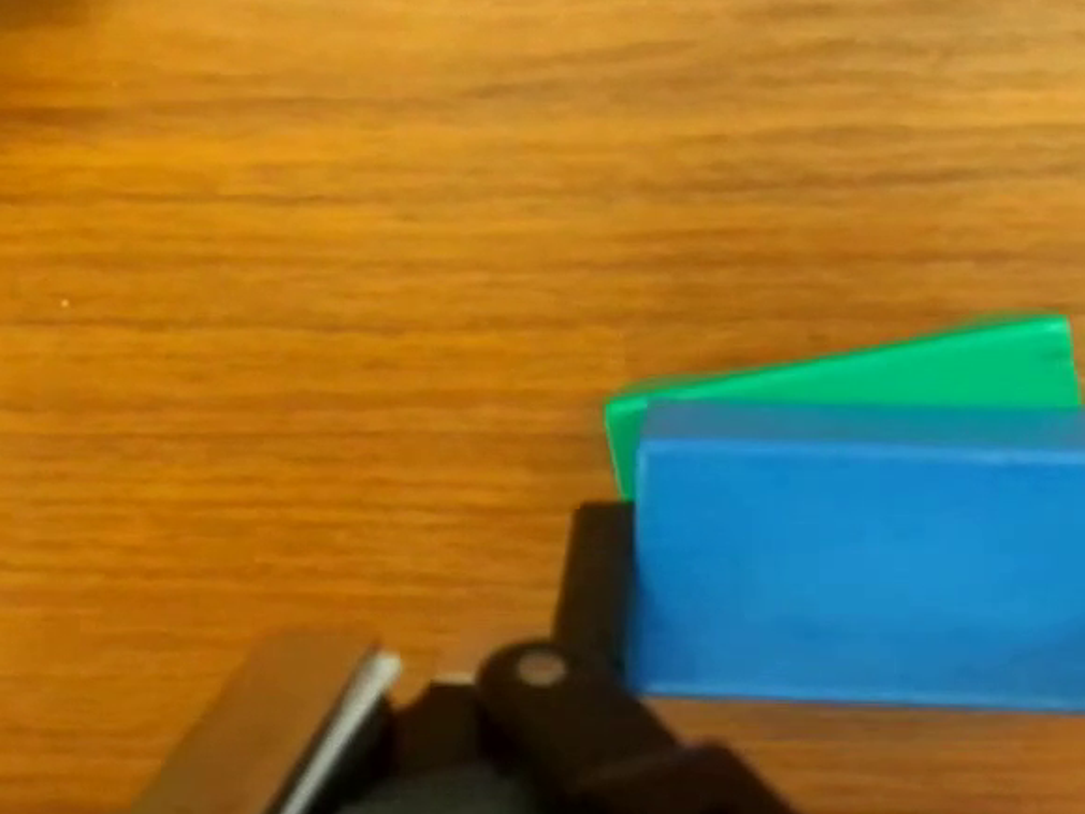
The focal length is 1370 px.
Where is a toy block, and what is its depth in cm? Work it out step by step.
Position in the image: (913, 560)
Edge pixels: (911, 705), (922, 406)
Size in pixels = √((922 - 911)² + (705 - 406)²) = 299 px
Real size ≈ 3.5 cm
Depth = focal length × real size / size in pixels = 1370 × 3.5 / 299 = 16.0 cm
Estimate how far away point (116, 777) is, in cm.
22.1
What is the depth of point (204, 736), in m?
0.110
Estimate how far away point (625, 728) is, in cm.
10.9
